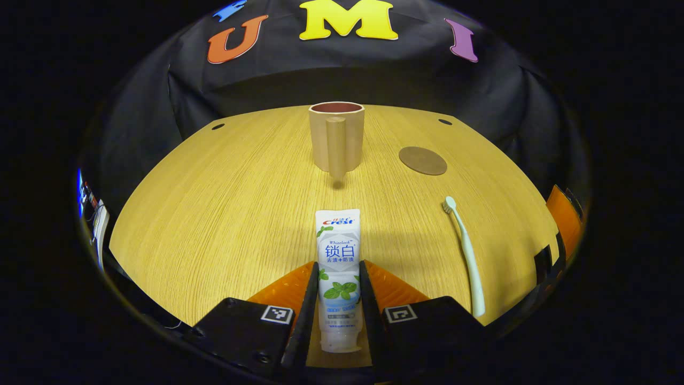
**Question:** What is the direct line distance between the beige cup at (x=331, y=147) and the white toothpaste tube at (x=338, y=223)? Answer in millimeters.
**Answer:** 106

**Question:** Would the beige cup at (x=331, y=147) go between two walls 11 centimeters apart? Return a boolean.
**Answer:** true

